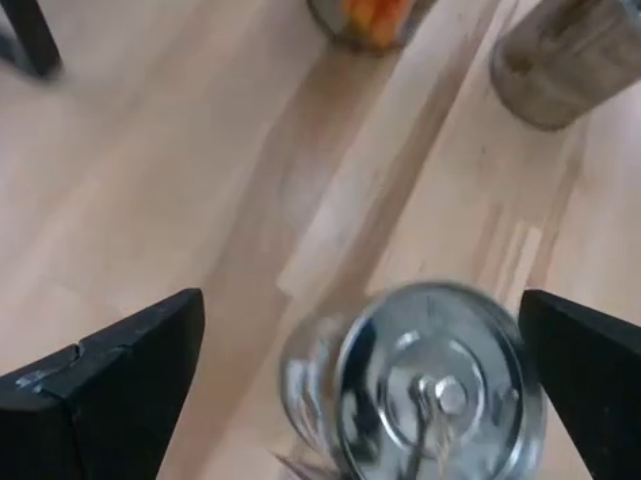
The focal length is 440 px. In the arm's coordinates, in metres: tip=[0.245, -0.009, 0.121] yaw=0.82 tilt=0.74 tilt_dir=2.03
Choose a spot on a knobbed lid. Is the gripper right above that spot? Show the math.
Knobbed lid: at (441, 410)
Going straight down, the gripper lands at: (269, 353)
Offset right in the image ≈ 0.040 m
Offset up in the image ≈ -0.023 m
Image right, in the arm's axes = (cos(yaw), sin(yaw)) = (cos(0.82), sin(0.82)) = (0.682, 0.731)
Image up, in the arm's axes = (-sin(yaw), cos(yaw)) = (-0.731, 0.682)
Move = offset right × image right + offset up × image up = 0.040 × (0.682, 0.731) + (-0.023) × (-0.731, 0.682) = (0.044, 0.014) m
Goal = tip + move = (0.245, -0.009) + (0.044, 0.014) = (0.289, 0.005) m
Length of the move = √(0.044² + 0.014²) = 0.046 m
Lined up (within 0.02 m)? 0.046 ≥ 0.02, so no
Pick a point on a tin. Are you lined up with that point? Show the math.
Tin: at (594, 40)
Going straight down, the gripper lands at: (269, 353)
Offset right in the image ≈ 0.145 m
Offset up in the image ≈ 0.153 m
Image right, in the arm's axes = (cos(yaw), sin(yaw)) = (cos(0.82), sin(0.82)) = (0.682, 0.731)
Image up, in the arm's axes = (-sin(yaw), cos(yaw)) = (-0.731, 0.682)
Move = offset right × image right + offset up × image up = 0.145 × (0.682, 0.731) + 0.153 × (-0.731, 0.682) = (-0.013, 0.210) m
Goal = tip + move = (0.245, -0.009) + (-0.013, 0.210) = (0.232, 0.201) m
Length of the move = √((-0.013)² + 0.210²) = 0.210 m
Lined up (within 0.02 m)? 0.210 ≥ 0.02, so no
